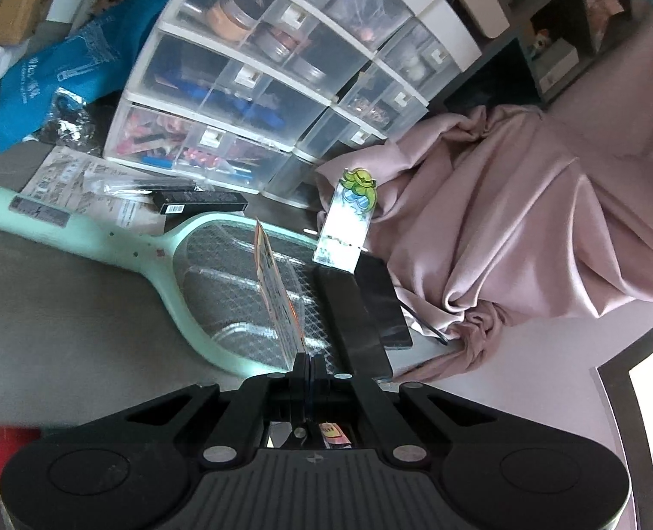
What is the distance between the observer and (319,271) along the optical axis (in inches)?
15.85

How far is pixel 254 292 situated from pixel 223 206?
4.82 inches

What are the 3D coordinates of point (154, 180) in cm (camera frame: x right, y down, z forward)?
(-19.0, -9.7, 31.5)

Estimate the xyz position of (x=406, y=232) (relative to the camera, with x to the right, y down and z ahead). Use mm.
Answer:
(130, -54, 509)

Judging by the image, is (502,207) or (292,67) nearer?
(292,67)

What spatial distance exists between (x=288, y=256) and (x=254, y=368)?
0.17m

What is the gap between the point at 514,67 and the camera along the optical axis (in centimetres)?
46.3

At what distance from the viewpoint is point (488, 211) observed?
0.43 meters

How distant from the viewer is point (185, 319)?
0.800 feet

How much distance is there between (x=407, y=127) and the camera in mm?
441

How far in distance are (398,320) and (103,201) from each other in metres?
0.42

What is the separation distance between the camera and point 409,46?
32.8 centimetres

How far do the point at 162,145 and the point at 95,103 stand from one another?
0.373 feet

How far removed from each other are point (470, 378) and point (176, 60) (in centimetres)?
79.6

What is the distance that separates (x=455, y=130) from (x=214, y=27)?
0.39m

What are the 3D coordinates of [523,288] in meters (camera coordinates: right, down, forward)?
(0.332, 0.035, 0.468)

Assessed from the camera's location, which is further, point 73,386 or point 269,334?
point 269,334

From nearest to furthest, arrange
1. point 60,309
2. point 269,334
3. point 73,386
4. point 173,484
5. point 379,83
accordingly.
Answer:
point 173,484, point 73,386, point 60,309, point 269,334, point 379,83

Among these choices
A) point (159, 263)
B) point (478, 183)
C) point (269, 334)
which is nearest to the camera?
point (159, 263)

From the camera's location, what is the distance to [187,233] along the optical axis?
0.987 ft

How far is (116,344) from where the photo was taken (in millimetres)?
205

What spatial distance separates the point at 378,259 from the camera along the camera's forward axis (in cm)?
53.6

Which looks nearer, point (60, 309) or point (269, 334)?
point (60, 309)
